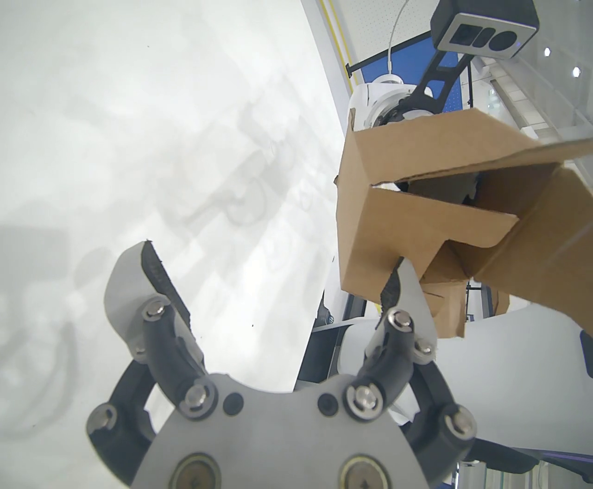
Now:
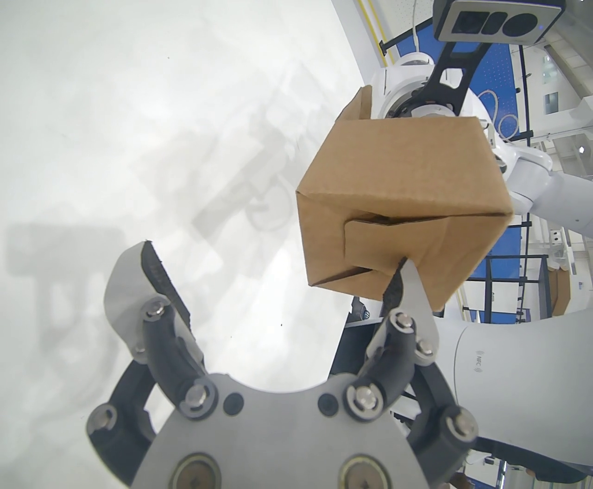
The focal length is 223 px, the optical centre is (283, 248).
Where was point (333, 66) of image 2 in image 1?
[311, 81]
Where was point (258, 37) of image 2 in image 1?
[244, 43]
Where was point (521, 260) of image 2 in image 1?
hidden
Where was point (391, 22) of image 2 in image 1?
[357, 47]
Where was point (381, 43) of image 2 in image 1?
[348, 66]
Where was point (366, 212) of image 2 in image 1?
moved
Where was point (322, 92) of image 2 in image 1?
[300, 104]
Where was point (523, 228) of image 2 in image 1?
hidden
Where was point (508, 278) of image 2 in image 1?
hidden
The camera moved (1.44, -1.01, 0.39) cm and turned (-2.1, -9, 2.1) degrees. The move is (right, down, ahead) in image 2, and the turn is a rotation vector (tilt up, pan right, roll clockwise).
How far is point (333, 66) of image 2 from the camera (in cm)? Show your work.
Same point in image 1: (311, 81)
Lens distortion: too large to triangulate
Depth by eye ~ 42.0 cm
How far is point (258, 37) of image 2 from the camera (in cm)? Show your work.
Same point in image 1: (244, 43)
Lens distortion: too large to triangulate
Depth by eye ~ 28.2 cm
